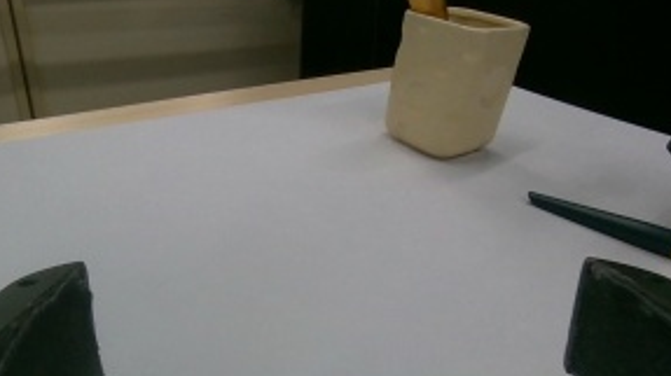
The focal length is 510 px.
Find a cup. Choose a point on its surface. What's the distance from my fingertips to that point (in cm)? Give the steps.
Where the fingertips would meet: at (324, 281), depth ≈ 11.4 cm
Cup: at (457, 59), depth ≈ 39.1 cm
Forward = object depth − fingertip depth = 39.1 − 11.4 = 27.7 cm
Right of the fingertips ≈ 12.7 cm
Down from the fingertips ≈ -15.4 cm
Distance = √(forward² + right² + down²) = √(27.7² + 12.7² + (-15.4)²) = 34.1 cm
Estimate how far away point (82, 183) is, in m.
0.35
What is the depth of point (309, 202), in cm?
36.2
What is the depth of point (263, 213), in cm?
34.2
